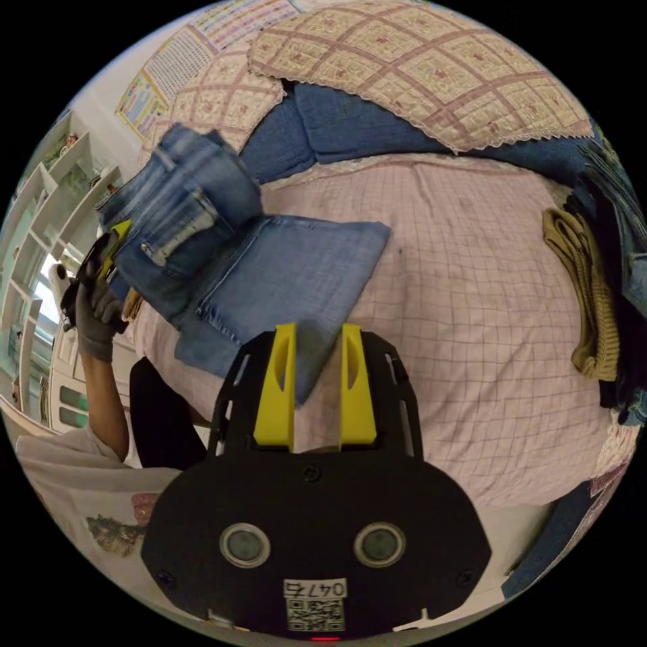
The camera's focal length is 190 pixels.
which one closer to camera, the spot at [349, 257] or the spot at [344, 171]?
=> spot at [349, 257]
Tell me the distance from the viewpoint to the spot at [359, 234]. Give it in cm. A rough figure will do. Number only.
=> 21
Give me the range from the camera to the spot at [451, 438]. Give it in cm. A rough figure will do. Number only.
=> 12
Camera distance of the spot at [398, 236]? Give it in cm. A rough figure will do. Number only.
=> 20
